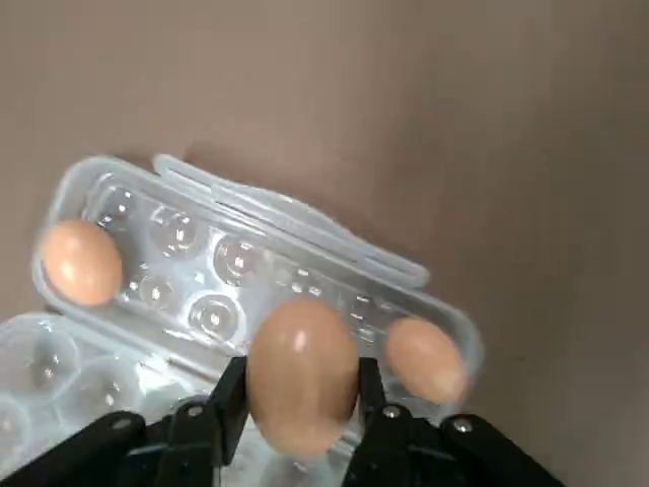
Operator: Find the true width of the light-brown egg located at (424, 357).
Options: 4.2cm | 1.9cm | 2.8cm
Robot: 4.2cm
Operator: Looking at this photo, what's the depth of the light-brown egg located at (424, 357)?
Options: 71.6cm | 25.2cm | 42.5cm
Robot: 25.2cm
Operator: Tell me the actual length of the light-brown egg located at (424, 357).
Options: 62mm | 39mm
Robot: 62mm
